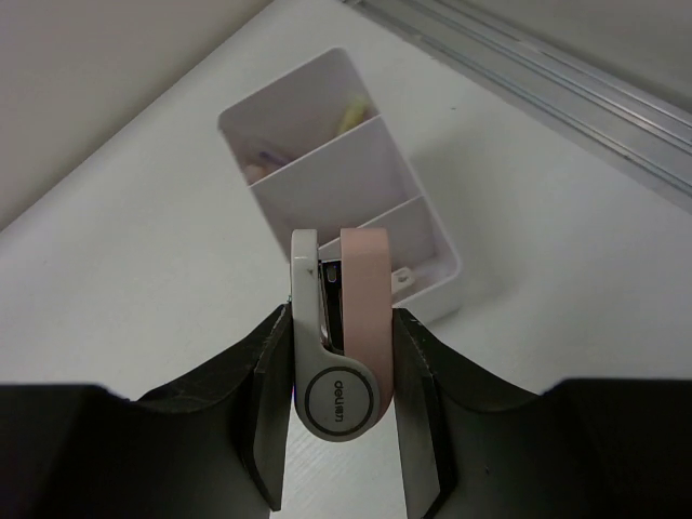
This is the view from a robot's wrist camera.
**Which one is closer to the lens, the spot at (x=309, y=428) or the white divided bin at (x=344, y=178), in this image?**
spot at (x=309, y=428)

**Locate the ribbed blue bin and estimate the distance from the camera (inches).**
not found

